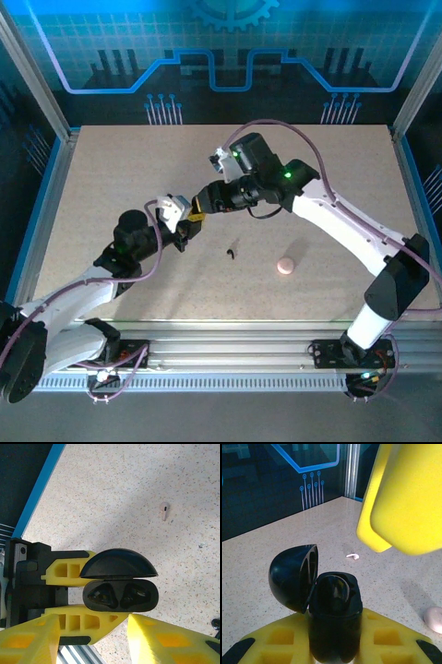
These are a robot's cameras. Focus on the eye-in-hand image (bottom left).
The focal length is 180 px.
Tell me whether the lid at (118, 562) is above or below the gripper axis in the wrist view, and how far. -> Up: 24 mm
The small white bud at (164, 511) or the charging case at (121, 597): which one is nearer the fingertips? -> The charging case
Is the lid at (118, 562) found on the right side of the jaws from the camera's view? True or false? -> True
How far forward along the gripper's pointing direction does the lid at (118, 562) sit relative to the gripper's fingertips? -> 22 mm
